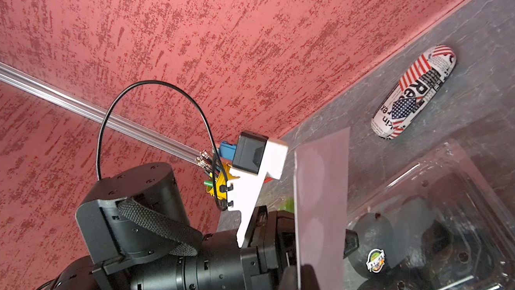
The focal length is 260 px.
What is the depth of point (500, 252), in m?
0.213
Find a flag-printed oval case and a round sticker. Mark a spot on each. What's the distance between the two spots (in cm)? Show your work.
Flag-printed oval case: at (413, 92), depth ≈ 39.8 cm
Round sticker: at (375, 260), depth ≈ 27.5 cm
Offset across the image ≈ 20.7 cm
Depth offset = 39.8 − 27.5 = 12.3 cm
Total distance = √(offset across the image² + depth offset²) = √(20.7² + 12.3²) = 24.1 cm
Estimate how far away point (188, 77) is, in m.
0.679
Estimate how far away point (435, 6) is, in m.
0.475
